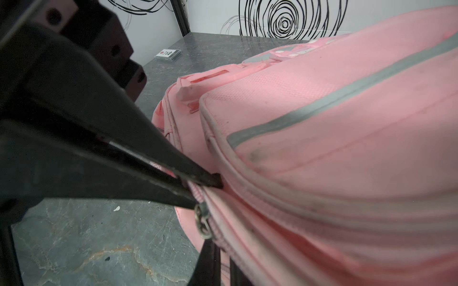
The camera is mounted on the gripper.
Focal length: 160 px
<question>Which side of the fingers is the metal slider located at (203, 223) on, and how far over?</question>
<answer>left 0.8cm</answer>
<question>What is the up/down distance the TCP must travel in the tool frame to align with the metal slider located at (203, 223)?
A) down 2.3cm B) up 2.3cm</question>
<answer>B</answer>
